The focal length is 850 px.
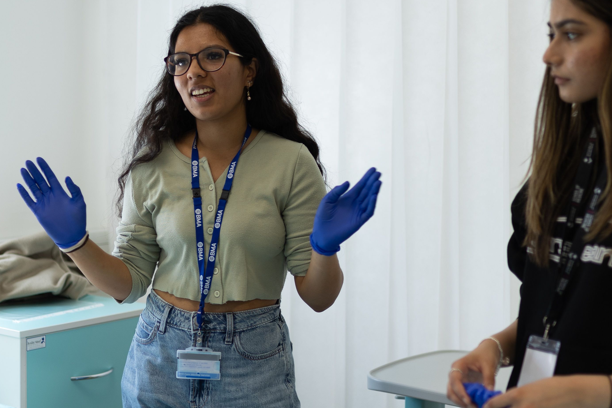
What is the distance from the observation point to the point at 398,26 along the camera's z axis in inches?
102

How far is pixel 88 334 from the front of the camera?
2.57 metres

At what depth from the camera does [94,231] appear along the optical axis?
3.36 meters

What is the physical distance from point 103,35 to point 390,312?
1.58 m

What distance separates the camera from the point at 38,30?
10.3 ft

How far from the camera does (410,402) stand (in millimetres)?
1949

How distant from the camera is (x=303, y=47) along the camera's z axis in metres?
2.77

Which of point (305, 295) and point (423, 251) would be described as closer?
point (305, 295)

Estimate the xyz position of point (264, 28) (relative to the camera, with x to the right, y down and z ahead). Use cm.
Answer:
(-14, -57, 284)

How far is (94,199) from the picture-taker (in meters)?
3.39

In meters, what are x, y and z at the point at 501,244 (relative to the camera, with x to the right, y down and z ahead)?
(0.55, 0.12, 2.51)

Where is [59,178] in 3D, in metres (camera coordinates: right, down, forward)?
(-0.94, -0.10, 3.20)

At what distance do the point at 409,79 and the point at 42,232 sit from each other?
1.38 metres

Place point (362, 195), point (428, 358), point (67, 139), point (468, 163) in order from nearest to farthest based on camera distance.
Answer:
point (362, 195) < point (428, 358) < point (468, 163) < point (67, 139)

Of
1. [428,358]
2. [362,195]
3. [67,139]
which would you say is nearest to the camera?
[362,195]

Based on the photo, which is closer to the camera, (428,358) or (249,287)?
(249,287)

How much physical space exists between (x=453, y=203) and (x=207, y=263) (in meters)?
1.03

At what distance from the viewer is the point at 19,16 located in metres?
3.05

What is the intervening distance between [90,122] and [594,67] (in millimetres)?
2459

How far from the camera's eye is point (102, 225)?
3420 mm

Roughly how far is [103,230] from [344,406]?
126 cm

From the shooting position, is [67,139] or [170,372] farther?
[67,139]

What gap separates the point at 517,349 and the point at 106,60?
7.76 ft
